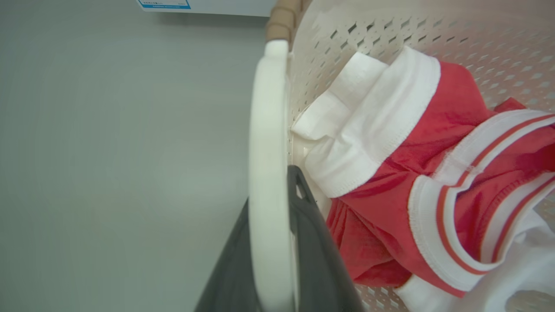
(1) Tell which is farther away: the spot at (476,278) or the spot at (137,24).
Solution: the spot at (137,24)
(2) Find out if the spot at (353,55) is farther than 10 inches from the camera
Solution: nope
(3) Please tell me the depth of the spot at (310,146) as seen from the camera. Round it.
Solution: 7 inches
(4) How far into the scene is the spot at (65,141), counting from the camera? Round it.
Solution: 9 inches
(5) If I'm looking through this camera, how far away is the spot at (136,204)? Round it.
Solution: 9 inches
